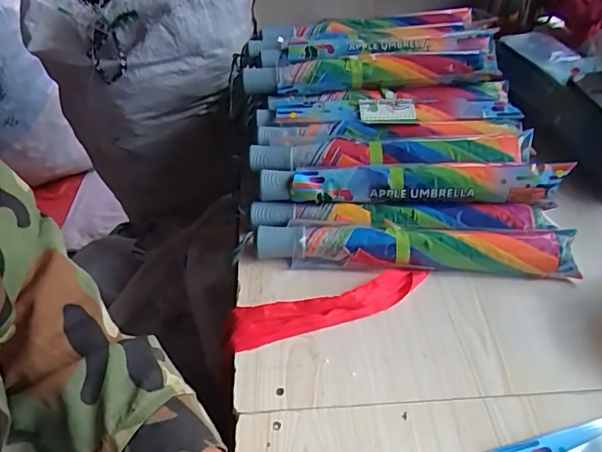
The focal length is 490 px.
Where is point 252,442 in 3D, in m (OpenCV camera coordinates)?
(-0.042, 0.188, 0.423)

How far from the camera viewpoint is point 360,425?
1.428 ft

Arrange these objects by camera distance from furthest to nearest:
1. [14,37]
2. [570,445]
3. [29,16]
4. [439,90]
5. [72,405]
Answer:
[14,37] → [29,16] → [439,90] → [570,445] → [72,405]

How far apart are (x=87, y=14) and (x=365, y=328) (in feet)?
2.30

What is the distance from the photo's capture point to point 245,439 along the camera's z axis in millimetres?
424

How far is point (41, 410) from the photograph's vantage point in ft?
1.11

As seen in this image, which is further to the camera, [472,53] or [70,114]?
[70,114]

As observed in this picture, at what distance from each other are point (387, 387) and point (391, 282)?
0.11 metres

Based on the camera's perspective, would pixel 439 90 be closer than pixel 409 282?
No

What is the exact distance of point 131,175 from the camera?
989mm

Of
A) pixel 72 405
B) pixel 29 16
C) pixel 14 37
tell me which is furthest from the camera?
pixel 14 37

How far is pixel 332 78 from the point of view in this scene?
68.0cm

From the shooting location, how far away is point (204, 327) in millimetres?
853

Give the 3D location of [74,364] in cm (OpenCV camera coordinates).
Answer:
(-15.7, 9.6, 33.7)

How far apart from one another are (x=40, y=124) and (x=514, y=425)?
5.224 feet

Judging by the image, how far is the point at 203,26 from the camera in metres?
0.81

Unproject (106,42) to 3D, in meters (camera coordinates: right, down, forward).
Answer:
(-0.327, -0.308, 0.817)

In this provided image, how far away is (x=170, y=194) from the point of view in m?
0.99

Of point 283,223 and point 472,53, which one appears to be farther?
point 472,53

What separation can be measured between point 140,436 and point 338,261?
0.29 meters

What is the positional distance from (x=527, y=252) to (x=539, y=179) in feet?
0.29

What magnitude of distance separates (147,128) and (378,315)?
1.954ft

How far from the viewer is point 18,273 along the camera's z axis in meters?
0.35
